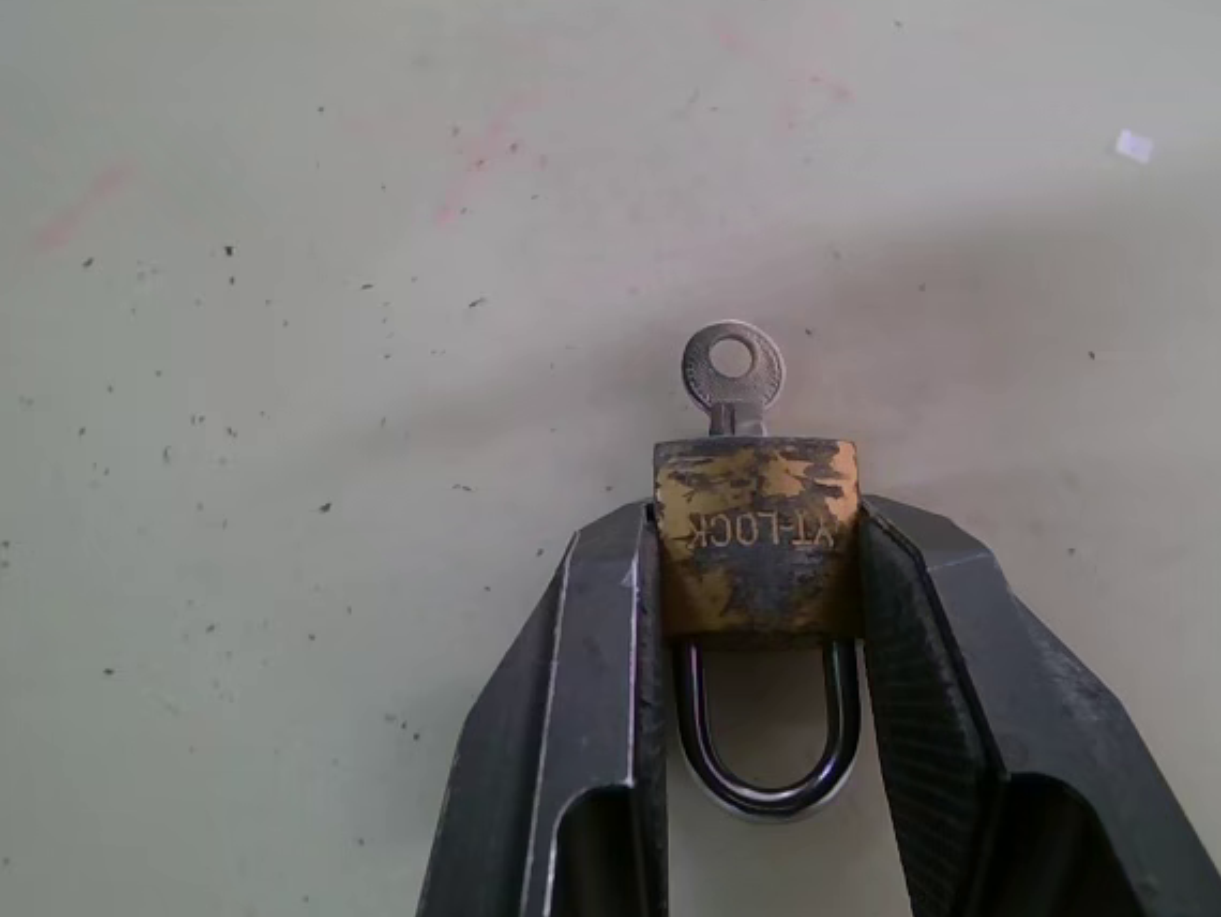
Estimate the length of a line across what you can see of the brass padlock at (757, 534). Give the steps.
True size ≈ 2.2 cm
Edges: (757, 438), (757, 635)
Apparent size = 635 - 438 = 197 px
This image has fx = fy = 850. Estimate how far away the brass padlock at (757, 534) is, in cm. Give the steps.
Depth = focal length · true size / apparent size = 850 · 2.2 / 197 = 9.5 cm
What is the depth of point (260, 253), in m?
0.12
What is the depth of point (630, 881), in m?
0.07
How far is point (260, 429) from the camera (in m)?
0.11
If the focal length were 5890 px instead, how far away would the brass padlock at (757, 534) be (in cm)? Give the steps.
Depth = focal length · true size / apparent size = 5890 · 2.2 / 197 = 65.8 cm
